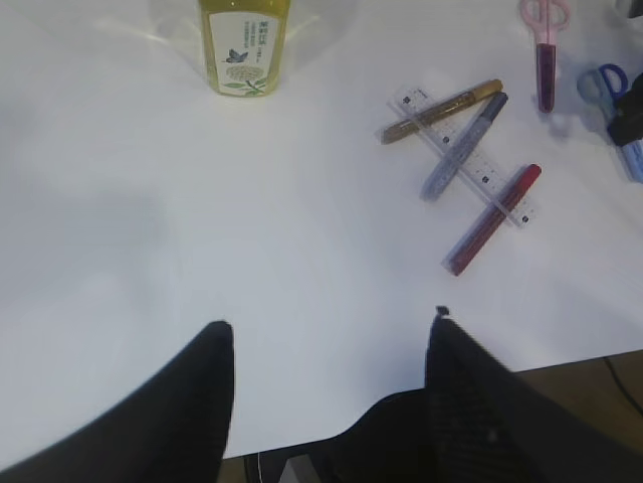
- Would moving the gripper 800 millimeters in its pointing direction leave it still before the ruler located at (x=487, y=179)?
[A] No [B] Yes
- A
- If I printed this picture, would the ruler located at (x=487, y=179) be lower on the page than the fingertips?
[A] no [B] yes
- A
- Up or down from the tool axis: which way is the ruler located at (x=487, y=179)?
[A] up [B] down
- B
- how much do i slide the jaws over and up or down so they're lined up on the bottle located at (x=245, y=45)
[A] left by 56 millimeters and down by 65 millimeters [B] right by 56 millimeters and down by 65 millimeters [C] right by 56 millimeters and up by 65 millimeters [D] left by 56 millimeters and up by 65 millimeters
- D
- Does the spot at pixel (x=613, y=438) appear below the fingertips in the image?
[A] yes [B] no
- A
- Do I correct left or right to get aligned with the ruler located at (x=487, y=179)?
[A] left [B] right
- B
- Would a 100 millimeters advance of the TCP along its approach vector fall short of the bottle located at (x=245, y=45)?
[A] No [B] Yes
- B
